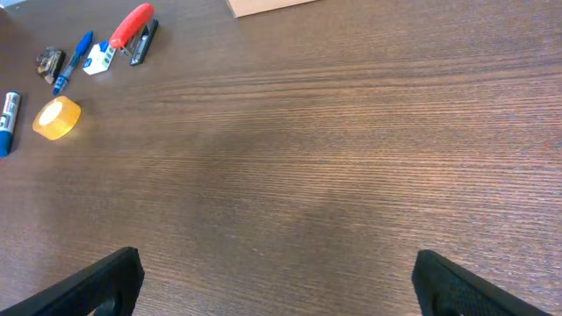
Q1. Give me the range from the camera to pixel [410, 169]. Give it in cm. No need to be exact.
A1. 19 cm

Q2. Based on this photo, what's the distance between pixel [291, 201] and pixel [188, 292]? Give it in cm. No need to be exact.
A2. 10 cm

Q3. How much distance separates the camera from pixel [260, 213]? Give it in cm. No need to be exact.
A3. 21 cm

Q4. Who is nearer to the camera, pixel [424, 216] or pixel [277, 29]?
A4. Pixel [424, 216]

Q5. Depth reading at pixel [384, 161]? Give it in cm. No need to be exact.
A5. 20 cm

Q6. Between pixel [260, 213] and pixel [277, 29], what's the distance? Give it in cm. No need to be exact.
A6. 22 cm

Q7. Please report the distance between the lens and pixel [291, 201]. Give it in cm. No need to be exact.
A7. 21 cm

